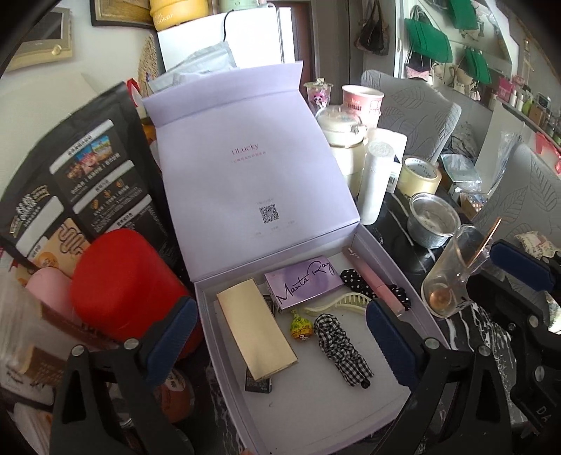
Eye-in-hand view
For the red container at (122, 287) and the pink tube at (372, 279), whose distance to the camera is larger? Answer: pink tube
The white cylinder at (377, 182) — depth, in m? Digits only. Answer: 0.279
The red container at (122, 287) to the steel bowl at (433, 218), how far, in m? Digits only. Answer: 0.447
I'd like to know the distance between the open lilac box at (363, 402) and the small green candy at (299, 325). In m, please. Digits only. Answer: 0.124
